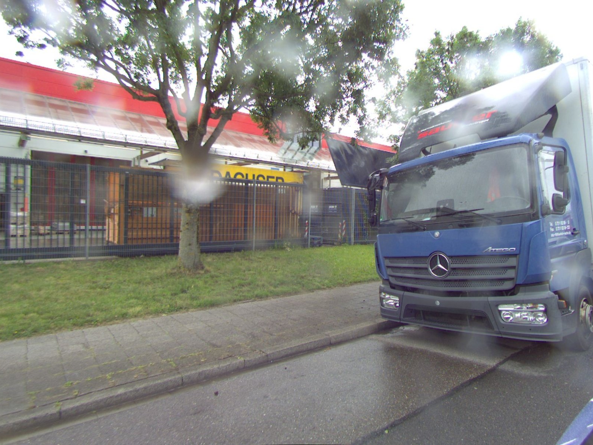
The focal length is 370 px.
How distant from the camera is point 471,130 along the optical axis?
4.56 m

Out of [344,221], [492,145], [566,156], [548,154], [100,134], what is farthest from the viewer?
[100,134]

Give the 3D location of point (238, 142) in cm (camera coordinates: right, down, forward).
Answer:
(-405, -538, 2578)

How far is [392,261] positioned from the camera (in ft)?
16.4

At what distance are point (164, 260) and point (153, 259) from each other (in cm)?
38

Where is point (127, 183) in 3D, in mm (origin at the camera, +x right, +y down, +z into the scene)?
(-4739, -1058, 10466)

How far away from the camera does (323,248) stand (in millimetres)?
14110

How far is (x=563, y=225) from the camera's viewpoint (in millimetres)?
4047

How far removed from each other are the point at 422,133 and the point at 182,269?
584cm

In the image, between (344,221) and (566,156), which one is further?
(344,221)

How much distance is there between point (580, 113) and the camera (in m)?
4.69

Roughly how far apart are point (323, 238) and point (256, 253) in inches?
232

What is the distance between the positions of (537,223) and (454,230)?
847 millimetres

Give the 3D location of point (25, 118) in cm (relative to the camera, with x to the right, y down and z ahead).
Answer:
(-1231, -452, 1700)

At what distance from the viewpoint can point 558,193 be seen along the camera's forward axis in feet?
13.2

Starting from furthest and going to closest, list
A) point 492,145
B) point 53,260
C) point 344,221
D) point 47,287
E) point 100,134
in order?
point 100,134
point 344,221
point 53,260
point 47,287
point 492,145

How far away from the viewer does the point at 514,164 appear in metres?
5.19

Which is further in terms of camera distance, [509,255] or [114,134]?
[114,134]

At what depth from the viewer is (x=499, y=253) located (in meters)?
3.88

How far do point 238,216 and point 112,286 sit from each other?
6193 mm

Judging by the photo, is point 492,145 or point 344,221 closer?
point 492,145

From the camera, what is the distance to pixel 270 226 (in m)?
14.1

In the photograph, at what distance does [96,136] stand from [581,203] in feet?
66.3
